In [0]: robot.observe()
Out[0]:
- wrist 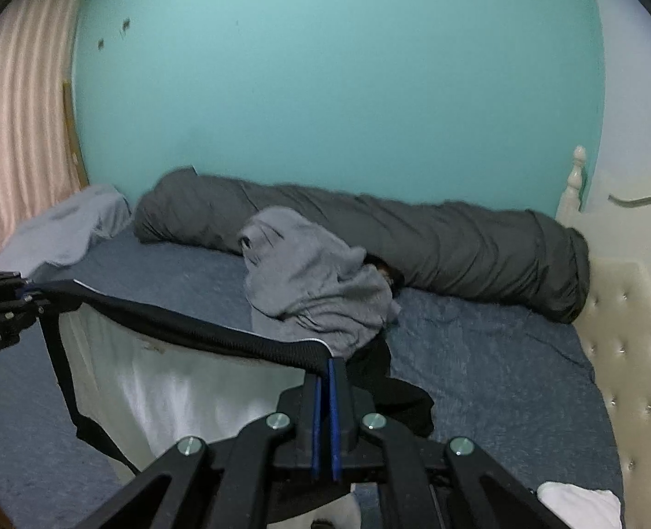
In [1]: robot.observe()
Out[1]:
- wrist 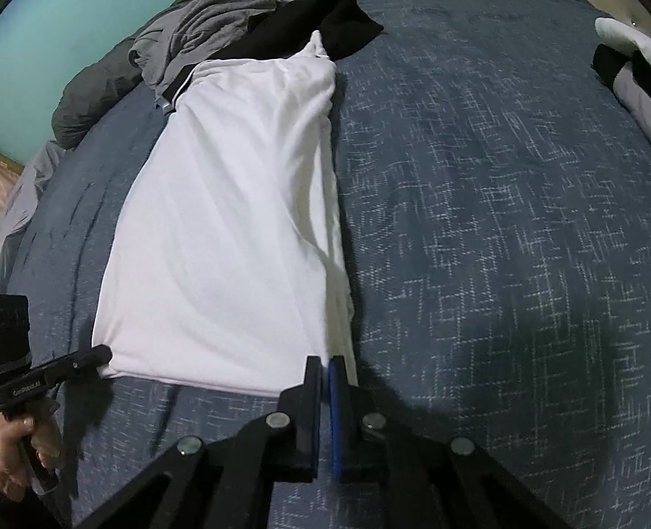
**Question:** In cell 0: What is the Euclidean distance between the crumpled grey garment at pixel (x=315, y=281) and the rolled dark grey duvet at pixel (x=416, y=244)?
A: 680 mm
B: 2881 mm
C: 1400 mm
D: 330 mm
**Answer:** D

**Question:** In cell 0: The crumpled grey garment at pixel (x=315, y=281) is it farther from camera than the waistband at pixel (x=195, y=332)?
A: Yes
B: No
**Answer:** A

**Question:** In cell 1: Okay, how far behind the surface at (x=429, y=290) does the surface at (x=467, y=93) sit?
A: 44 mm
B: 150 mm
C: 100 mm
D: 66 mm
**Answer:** A

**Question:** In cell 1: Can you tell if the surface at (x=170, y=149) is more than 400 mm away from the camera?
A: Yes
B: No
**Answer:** B

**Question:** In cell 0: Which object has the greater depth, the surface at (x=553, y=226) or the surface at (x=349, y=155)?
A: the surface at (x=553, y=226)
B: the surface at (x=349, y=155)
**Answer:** B

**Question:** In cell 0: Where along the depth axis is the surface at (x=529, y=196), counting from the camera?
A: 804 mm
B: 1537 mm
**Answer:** A

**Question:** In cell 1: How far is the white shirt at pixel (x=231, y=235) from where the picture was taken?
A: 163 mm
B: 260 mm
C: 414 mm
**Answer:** A

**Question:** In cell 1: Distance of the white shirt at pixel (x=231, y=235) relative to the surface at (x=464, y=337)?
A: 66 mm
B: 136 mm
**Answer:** B

